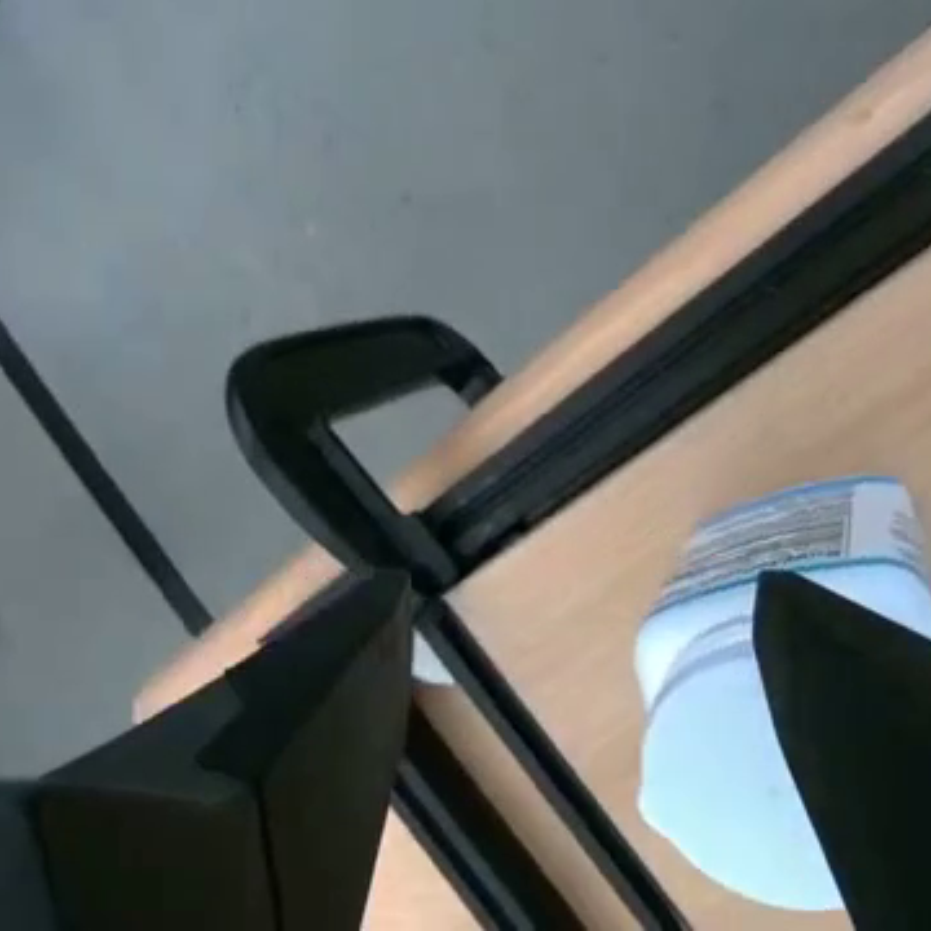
**Question:** Distance between end-effector fingertips and the white labelled medicine bottle at column 722, row 751?
**Answer:** 1.0 inches

